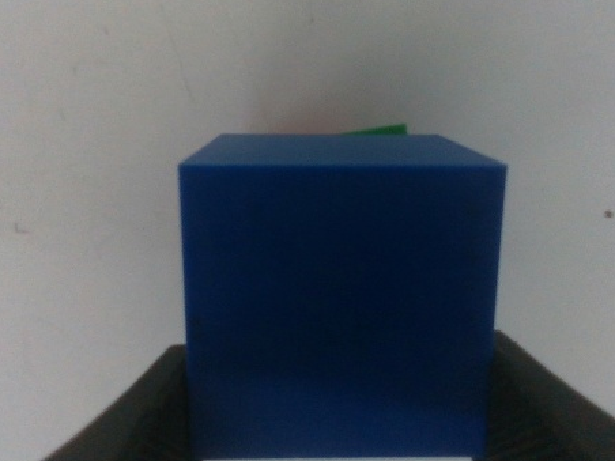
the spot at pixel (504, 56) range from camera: 0.25 metres
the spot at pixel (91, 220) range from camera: 0.26 metres
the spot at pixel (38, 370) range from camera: 0.27 metres
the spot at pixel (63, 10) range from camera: 0.25 metres
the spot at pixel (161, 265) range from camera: 0.26 metres
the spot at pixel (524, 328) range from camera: 0.26 metres
